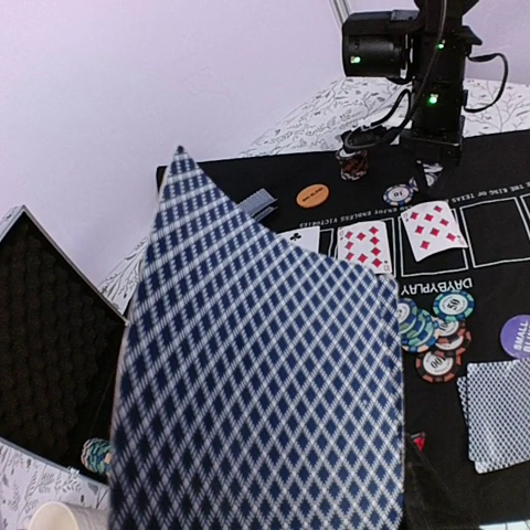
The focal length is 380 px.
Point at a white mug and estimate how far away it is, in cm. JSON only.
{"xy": [53, 516], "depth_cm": 22.8}
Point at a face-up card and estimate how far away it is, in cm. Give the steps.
Position in the image: (362, 242)
Edges: (338, 247), (389, 247)
Span in pixels = 389 - 338 = 51 px
Physical span ≈ 6.0 cm
Distance = focal length × physical span / span in pixels = 380 × 6.0 / 51 = 44.7 cm
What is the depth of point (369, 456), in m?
0.07
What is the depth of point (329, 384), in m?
0.07
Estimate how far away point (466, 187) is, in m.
0.45
